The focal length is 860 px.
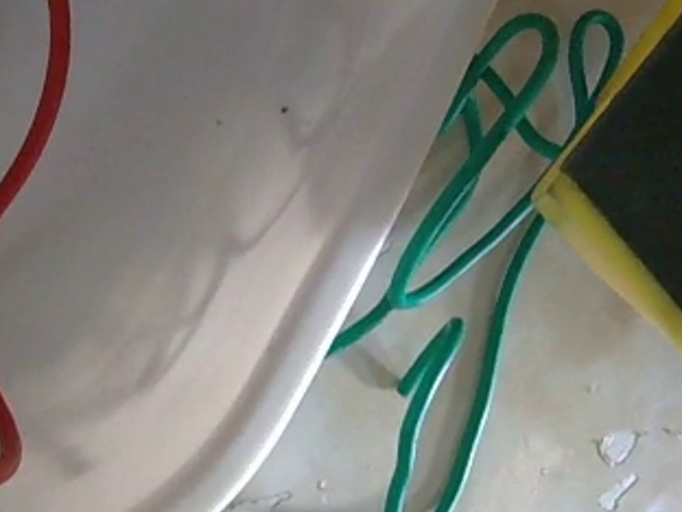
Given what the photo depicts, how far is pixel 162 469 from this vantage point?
0.16 metres

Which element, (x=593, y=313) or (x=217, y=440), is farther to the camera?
(x=593, y=313)

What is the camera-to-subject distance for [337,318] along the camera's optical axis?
0.580ft

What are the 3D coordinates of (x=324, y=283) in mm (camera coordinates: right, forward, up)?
(-4, 177, -6)

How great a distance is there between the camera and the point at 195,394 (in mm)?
166

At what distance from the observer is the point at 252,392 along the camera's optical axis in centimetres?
16.9

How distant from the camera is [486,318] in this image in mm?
187

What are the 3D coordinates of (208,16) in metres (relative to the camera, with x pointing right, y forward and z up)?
(-0.027, 0.171, 0.048)

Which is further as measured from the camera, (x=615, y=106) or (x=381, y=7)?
(x=381, y=7)

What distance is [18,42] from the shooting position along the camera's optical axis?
160 millimetres

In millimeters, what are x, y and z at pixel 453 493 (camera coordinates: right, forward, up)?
(23, 181, -49)

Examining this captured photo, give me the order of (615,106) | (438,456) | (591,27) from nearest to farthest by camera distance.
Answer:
(615,106) < (438,456) < (591,27)

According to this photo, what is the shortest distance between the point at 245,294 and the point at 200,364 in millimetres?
17

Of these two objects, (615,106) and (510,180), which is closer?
(615,106)

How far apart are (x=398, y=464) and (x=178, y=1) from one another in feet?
0.34

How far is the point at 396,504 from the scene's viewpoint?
17.7cm

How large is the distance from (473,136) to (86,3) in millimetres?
85

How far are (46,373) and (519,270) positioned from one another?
101 millimetres

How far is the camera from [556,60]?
0.653 ft

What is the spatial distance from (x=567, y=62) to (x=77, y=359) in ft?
0.41

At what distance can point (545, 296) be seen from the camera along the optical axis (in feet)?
0.63

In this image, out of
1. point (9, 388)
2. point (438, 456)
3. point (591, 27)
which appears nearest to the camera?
point (9, 388)

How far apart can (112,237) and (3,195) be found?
0.071ft
